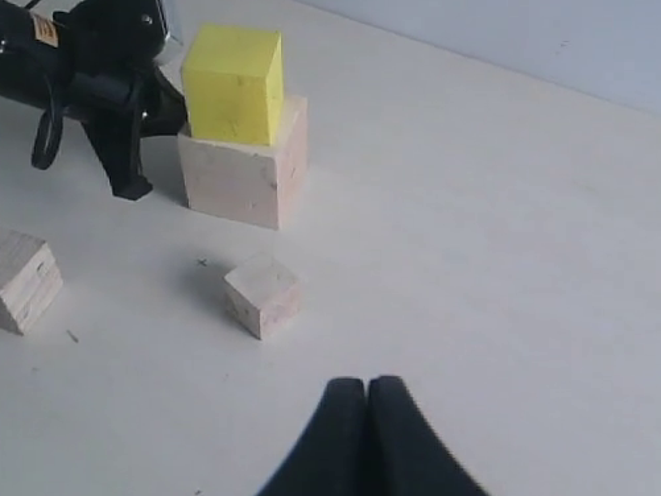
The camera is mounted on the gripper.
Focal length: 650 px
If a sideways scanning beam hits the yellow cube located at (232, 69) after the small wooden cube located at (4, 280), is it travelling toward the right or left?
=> Right
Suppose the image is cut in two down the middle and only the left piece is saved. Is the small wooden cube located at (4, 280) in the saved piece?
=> Yes
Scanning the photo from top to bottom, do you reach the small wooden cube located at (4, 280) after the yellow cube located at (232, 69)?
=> Yes
